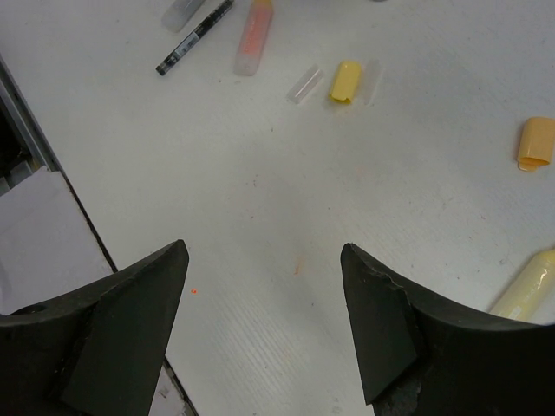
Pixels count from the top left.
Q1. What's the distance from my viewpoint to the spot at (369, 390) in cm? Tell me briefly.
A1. The camera sees the spot at (369, 390) at a depth of 10.6 cm.

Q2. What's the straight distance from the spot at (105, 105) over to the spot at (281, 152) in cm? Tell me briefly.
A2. The estimated distance from the spot at (281, 152) to the spot at (105, 105) is 20.4 cm.

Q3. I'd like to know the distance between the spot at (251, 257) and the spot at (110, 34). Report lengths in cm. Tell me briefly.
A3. Measured in 3D, the distance from the spot at (251, 257) to the spot at (110, 34) is 30.8 cm.

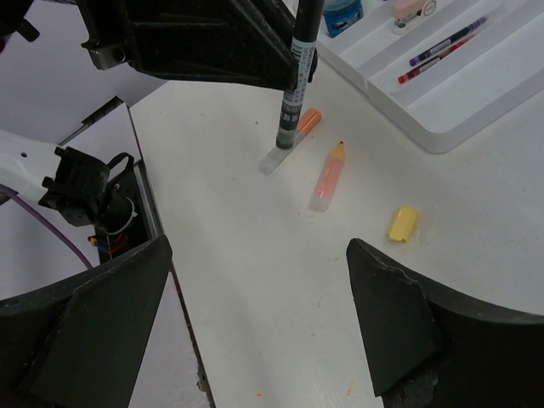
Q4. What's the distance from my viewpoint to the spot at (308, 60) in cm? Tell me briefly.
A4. The camera sees the spot at (308, 60) at a depth of 13.8 cm.

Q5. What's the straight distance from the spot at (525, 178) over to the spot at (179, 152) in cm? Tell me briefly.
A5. The estimated distance from the spot at (179, 152) to the spot at (525, 178) is 49.1 cm.

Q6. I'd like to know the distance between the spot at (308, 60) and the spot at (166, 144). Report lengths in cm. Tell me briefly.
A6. Measured in 3D, the distance from the spot at (308, 60) to the spot at (166, 144) is 50.9 cm.

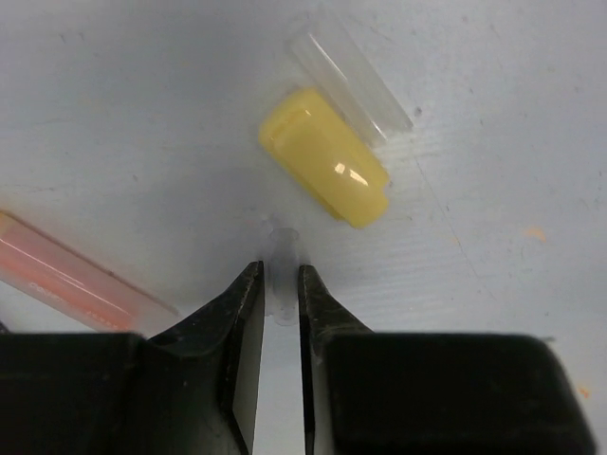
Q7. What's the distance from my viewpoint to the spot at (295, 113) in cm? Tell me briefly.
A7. The camera sees the spot at (295, 113) at a depth of 10.8 cm.

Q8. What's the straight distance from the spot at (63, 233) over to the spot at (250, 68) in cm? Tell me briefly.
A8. The estimated distance from the spot at (250, 68) to the spot at (63, 233) is 9.6 cm.

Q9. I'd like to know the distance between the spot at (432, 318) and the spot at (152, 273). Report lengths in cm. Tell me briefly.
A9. Measured in 3D, the distance from the spot at (432, 318) to the spot at (152, 273) is 12.2 cm.

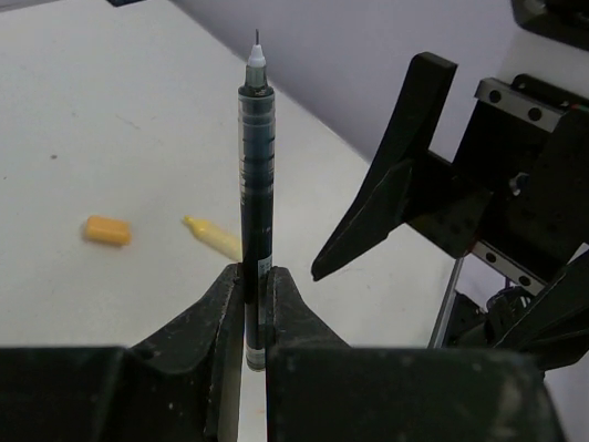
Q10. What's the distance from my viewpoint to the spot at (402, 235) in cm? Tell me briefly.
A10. The camera sees the spot at (402, 235) at a depth of 67.3 cm.

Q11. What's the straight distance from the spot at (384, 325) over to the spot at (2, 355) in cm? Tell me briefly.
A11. The estimated distance from the spot at (2, 355) to the spot at (384, 325) is 54.8 cm.

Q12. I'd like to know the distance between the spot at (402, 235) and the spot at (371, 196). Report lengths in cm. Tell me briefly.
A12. Measured in 3D, the distance from the spot at (402, 235) to the spot at (371, 196) is 47.1 cm.

